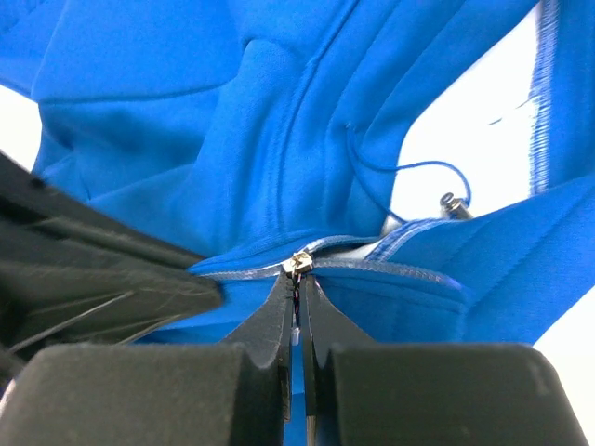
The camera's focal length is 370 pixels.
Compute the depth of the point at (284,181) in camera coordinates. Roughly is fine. About 0.20 m
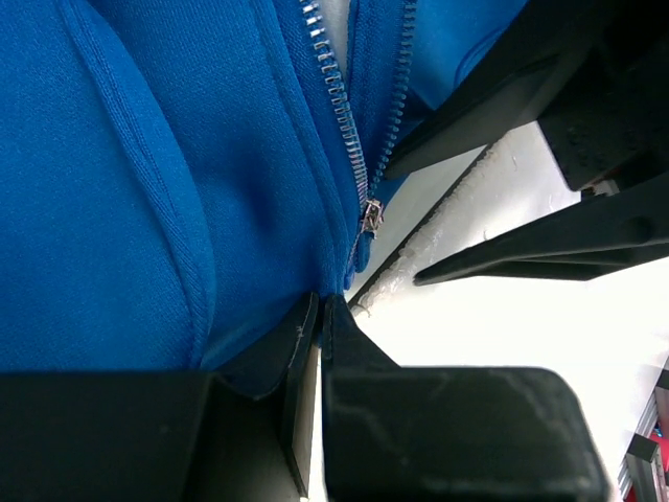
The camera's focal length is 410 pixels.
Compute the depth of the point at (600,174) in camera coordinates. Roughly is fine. About 0.16 m
